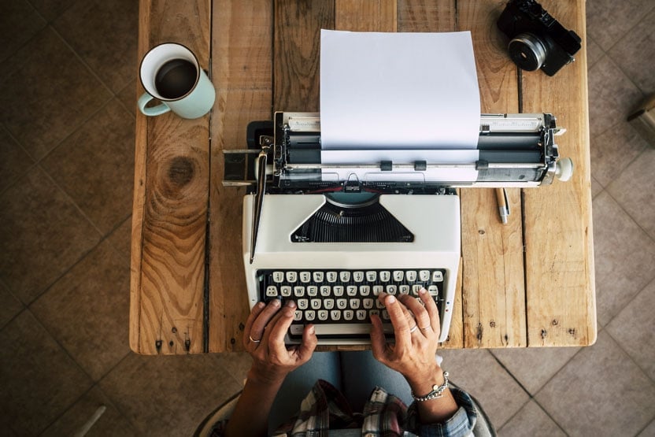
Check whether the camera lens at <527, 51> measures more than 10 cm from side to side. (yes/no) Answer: no
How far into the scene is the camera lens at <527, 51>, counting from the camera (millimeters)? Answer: About 982 mm.
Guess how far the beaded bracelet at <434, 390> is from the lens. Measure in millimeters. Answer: I'd estimate 987 mm.
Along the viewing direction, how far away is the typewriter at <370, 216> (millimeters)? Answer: Looks like 951 mm.
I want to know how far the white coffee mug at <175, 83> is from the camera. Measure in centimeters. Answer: Roughly 96.5 cm.
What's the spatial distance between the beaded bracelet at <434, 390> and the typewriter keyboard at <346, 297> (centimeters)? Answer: I'd say 18.7 cm.
